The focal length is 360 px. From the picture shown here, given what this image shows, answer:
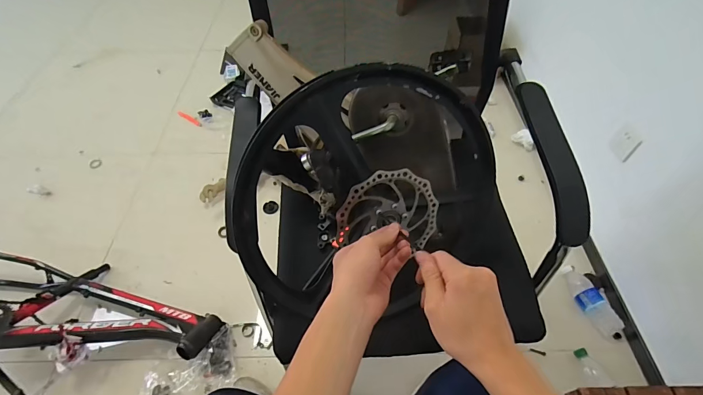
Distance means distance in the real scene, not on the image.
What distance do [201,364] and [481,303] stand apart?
89.3 cm

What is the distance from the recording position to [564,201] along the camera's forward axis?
20.52 inches

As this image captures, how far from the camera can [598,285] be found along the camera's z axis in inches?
43.63

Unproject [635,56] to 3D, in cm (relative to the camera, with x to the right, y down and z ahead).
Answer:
(79.3, -39.3, 99.3)

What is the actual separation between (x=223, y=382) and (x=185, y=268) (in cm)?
41.0

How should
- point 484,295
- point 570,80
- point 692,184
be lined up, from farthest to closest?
1. point 570,80
2. point 692,184
3. point 484,295

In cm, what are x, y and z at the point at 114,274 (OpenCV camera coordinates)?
(-77.7, 25.3, 116.9)

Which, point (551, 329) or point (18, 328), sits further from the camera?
point (551, 329)

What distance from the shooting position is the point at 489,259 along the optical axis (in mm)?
640

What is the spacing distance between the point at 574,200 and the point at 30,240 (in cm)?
168.2

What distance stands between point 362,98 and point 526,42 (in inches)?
51.79

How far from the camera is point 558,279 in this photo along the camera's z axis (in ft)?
3.69

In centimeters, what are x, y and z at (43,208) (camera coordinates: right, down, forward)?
(-116.6, 4.0, 134.8)

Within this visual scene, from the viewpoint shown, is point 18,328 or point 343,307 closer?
point 343,307

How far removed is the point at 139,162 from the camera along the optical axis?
1.49 metres

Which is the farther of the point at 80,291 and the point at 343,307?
the point at 80,291

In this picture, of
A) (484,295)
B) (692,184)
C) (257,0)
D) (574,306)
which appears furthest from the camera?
(574,306)

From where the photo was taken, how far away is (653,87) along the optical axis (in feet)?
3.05

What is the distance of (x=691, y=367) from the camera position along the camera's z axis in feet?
2.75

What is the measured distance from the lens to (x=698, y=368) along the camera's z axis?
0.82 metres

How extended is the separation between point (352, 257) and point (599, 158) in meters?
1.07

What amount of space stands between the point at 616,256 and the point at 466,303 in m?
1.00

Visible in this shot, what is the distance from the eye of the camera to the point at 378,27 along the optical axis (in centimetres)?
208.9
